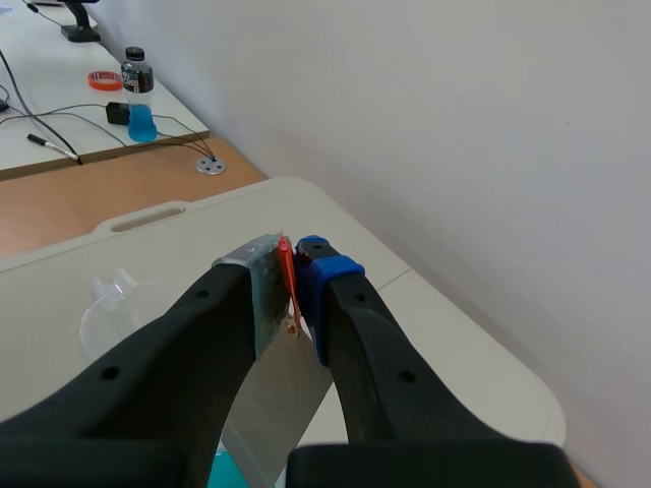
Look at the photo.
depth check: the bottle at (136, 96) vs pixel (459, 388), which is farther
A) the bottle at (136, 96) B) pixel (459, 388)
A
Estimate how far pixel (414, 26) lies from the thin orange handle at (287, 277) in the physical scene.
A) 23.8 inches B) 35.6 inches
A
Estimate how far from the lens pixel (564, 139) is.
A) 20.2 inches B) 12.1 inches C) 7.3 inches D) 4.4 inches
A
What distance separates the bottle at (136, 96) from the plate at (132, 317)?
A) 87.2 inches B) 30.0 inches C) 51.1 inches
B
